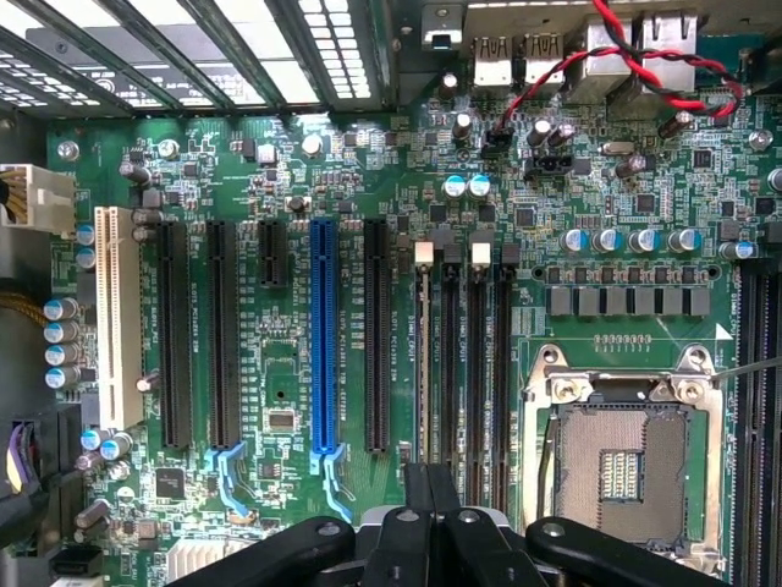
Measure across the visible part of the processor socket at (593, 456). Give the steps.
Actual size ≈ 7.7 cm
Endpoints: (521, 455), (721, 458)
Apparent size = √((721 − 521)² + (458 − 455)²) = 200 px
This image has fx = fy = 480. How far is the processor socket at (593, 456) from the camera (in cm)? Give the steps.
Depth = focal length × actual size ÷ apparent size = 480 × 7.7 ÷ 200 = 18.5 cm
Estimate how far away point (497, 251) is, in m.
0.19
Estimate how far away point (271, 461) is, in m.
0.20
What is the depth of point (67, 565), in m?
0.20
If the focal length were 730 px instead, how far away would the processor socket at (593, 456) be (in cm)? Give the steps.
Depth = focal length × actual size ÷ apparent size = 730 × 7.7 ÷ 200 = 28.1 cm
